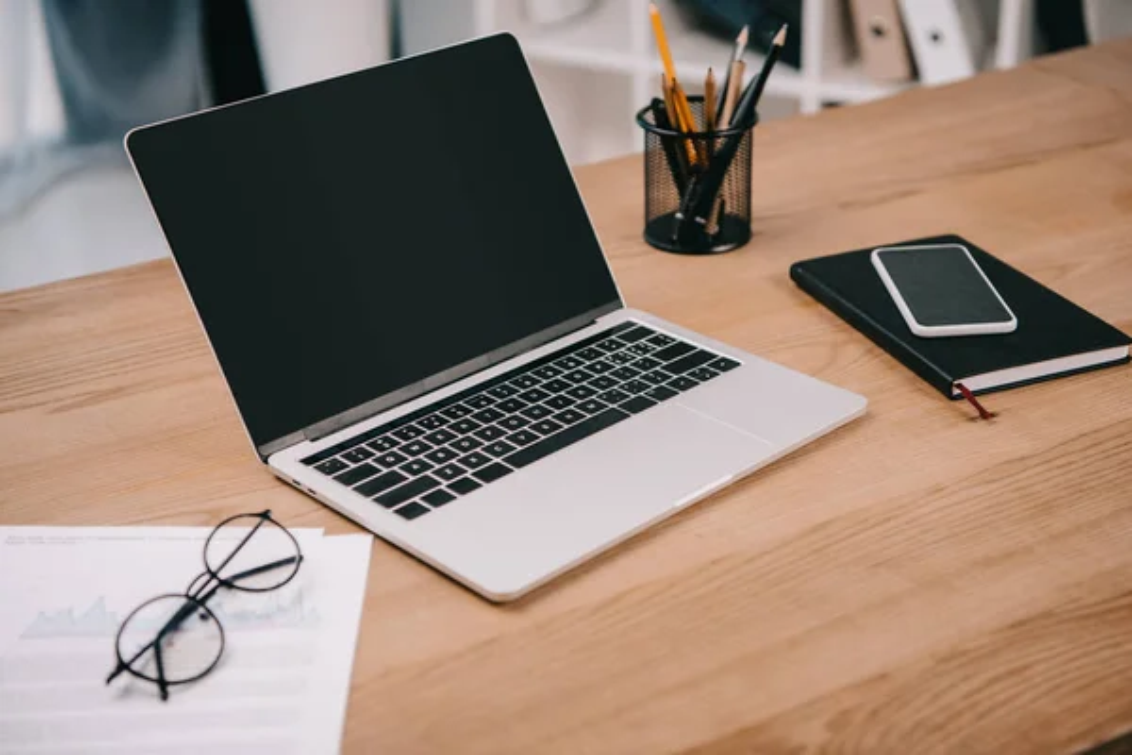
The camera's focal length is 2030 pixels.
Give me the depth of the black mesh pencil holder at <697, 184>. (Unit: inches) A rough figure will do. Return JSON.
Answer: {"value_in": 56}
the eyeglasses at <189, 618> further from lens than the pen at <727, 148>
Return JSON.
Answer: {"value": false}
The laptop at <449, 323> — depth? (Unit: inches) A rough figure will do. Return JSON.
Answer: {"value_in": 49}
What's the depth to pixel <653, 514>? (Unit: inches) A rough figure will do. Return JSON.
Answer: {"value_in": 43}
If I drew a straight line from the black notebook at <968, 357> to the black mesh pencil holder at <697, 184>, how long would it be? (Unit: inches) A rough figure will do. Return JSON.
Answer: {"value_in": 10}
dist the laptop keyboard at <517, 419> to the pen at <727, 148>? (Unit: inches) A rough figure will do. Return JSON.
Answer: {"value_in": 12}
